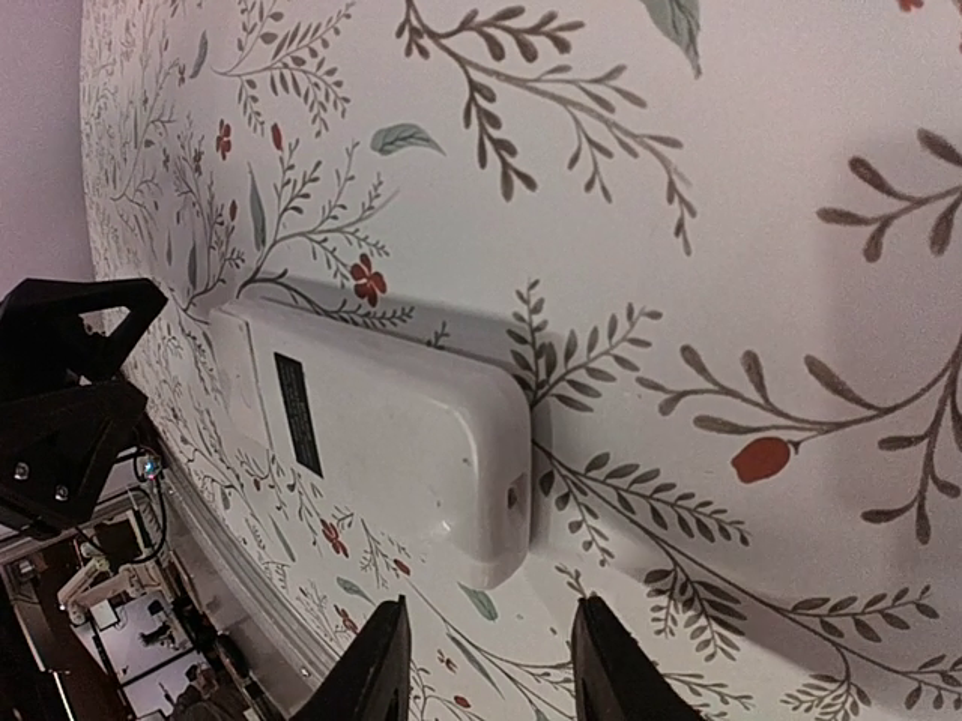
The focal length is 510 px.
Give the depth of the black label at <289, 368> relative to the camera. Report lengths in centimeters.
Approximately 13.8 centimetres.
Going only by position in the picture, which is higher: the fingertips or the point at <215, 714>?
The fingertips.
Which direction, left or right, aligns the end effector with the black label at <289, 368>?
Left.
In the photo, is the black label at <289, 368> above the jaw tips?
Yes.
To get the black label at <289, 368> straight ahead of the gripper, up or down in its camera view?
Up.
